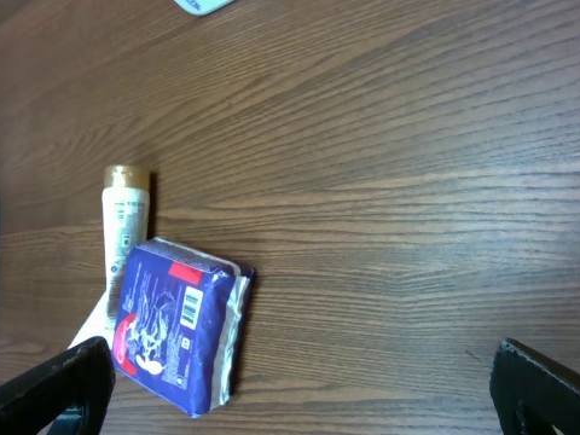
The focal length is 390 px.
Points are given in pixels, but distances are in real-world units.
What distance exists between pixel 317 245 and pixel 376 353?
0.10 meters

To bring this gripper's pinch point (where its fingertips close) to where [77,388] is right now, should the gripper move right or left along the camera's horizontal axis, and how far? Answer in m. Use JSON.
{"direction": "left", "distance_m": 0.046}

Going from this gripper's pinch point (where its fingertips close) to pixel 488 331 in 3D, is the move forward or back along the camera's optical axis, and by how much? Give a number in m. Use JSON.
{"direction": "forward", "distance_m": 0.170}

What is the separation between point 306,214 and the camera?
347mm

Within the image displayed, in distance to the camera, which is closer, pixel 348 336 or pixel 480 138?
pixel 480 138

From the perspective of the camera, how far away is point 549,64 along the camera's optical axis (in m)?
0.26

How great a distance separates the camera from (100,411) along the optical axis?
0.09 m

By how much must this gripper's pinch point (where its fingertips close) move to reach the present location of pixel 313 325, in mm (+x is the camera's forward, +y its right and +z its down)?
(240, 18, 58)

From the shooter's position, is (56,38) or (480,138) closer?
(480,138)

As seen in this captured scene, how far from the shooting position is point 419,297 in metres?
0.29

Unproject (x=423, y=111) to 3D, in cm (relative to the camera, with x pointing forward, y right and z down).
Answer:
(30.0, 10.4, -8.2)

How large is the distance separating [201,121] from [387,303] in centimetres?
26.9

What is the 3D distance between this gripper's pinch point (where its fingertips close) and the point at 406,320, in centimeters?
22.2

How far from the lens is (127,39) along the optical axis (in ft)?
1.64

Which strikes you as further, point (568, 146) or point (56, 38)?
point (56, 38)

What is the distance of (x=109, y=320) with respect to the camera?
0.40 m

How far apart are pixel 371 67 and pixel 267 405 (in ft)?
1.01

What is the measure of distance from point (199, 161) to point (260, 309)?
169 millimetres

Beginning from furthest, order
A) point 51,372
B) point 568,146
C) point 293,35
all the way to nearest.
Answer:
point 293,35
point 568,146
point 51,372

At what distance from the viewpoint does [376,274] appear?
31.0 cm

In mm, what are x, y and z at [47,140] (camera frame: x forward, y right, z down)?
(582, -356, -113)

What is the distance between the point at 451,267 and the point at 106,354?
246 millimetres

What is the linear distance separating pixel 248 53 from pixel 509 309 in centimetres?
32.6

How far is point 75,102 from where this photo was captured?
1.811ft

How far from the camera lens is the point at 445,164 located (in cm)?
28.9

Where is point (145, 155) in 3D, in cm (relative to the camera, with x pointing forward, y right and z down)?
(46.5, -17.0, -7.3)

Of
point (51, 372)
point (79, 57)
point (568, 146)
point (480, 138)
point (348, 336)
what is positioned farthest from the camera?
point (79, 57)
